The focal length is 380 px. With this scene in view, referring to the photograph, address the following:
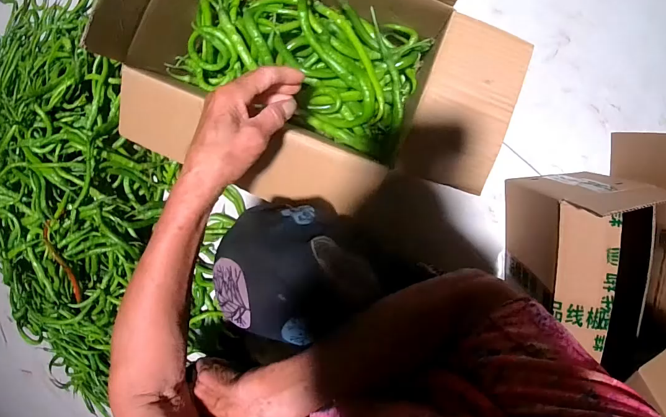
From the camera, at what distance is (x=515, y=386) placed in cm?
22.3

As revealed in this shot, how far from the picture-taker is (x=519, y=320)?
26.3 cm

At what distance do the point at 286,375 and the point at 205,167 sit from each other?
0.612ft

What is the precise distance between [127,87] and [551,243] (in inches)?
24.75

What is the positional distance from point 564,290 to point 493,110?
1.078 ft

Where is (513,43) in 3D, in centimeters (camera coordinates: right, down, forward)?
(19.1, -17.1, 34.5)

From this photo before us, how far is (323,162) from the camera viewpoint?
0.40m

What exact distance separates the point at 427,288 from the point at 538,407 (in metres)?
0.15

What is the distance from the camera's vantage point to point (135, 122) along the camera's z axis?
428mm

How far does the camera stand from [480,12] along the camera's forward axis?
0.63 m

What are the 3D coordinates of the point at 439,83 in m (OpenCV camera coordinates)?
(0.109, -0.126, 0.364)

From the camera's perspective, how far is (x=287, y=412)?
0.29 m

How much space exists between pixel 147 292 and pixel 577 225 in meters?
0.53

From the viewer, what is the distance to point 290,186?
0.43 m

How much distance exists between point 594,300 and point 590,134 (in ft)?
1.31

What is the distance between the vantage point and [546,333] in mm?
241

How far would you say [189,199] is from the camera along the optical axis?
29.8 cm

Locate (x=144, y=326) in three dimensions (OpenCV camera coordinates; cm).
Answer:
(-16.1, 10.5, 28.9)
